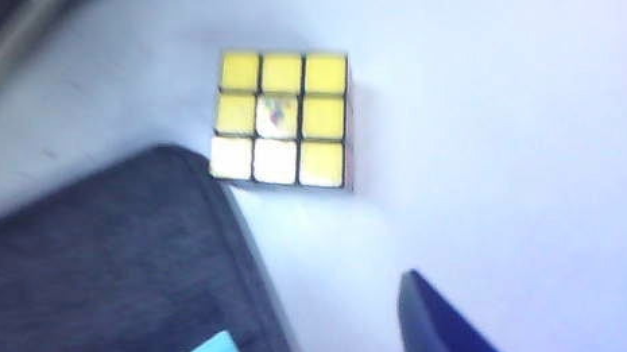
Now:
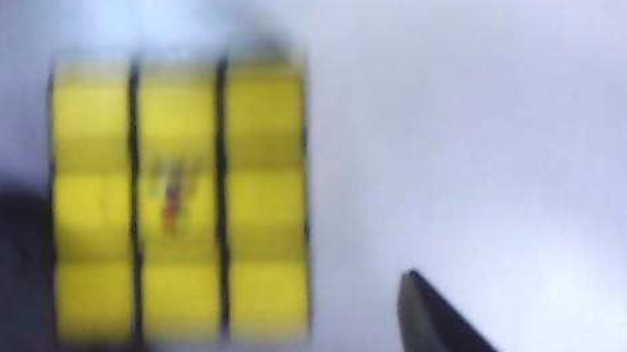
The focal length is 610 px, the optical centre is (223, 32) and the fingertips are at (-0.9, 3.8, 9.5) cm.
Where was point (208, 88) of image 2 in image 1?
[297, 59]
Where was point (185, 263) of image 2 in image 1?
[279, 139]
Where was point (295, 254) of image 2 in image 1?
[337, 139]
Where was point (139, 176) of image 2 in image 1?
[261, 97]
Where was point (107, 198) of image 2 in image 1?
[244, 107]
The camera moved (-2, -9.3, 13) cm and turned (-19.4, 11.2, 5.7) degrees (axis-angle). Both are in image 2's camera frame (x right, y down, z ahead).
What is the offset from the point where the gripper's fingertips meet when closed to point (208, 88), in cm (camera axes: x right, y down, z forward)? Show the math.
In image 1: (297, 59)
Lens distortion: small
Corrected for the turn = (297, 59) rotated by (19.4, -11.2, -5.7) degrees = (169, -155)
Parallax in y = -155 − 88 = -243 px
Pixels from centre = -155 − 32 = -187 px
Depth = (focal length × move down − pixels from centre × move ahead) / parallax = (610 × (-9.3) − (-187) × 13) / (-243) = (-5673 − (-2431)) / (-243) = -3242 / (-243) = 13.3 cm
Right of the camera = (x − centre x) × depth / focal length = (208 − 223) × 13.3 / 610 = -0.3 cm
Down from the camera = (y − centre y) × depth / focal length = (88 − 32) × 13.3 / 610 = 1.2 cm
Offset = (right, down, depth) − fingertips = (-0.3, 1.2, 13.3) − (-0.9, 3.8, 9.5) = (0.6, -2.6, 3.8) cm
Between the fingers? no
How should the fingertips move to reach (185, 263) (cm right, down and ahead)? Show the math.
In image 1: (279, 139)
Lens distortion: small
Corrected for the turn = (279, 139) rotated by (19.4, -11.2, -5.7) degrees = (158, -70)
Parallax in y = -70 − 263 = -333 px
Pixels from centre = -70 − 32 = -102 px
Depth = (focal length × move down − pixels from centre × move ahead) / parallax = (610 × (-9.3) − (-102) × 13) / (-333) = (-5673 − (-1326)) / (-333) = -4347 / (-333) = 13.1 cm
Right of the camera = (x − centre x) × depth / focal length = (185 − 223) × 13.1 / 610 = -0.8 cm
Down from the camera = (y − centre y) × depth / focal length = (263 − 32) × 13.1 / 610 = 5.0 cm
Offset = (right, down, depth) − fingertips = (-0.8, 5.0, 13.1) − (-0.9, 3.8, 9.5) = (0.1, 1.2, 3.6) cm
Between the fingers? no
